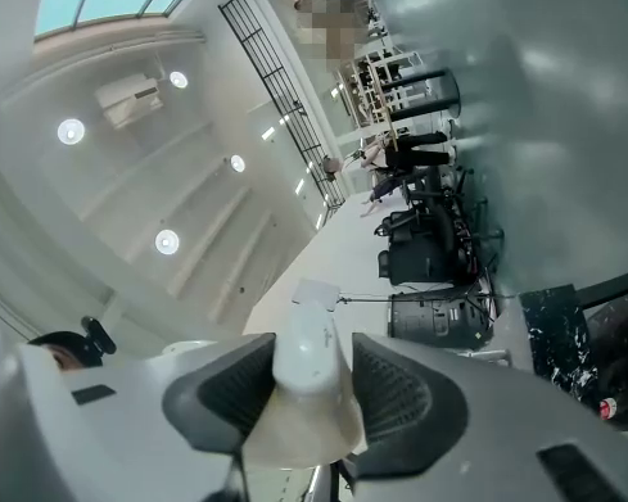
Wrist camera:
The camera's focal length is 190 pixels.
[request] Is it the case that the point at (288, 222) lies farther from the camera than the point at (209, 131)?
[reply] yes
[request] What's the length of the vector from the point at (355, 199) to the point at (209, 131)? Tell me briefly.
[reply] About 5.49 m.
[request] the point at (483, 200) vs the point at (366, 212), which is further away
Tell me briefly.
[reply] Looks like the point at (366, 212).
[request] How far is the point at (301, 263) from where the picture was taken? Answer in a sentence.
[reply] I'd say 4.13 m.
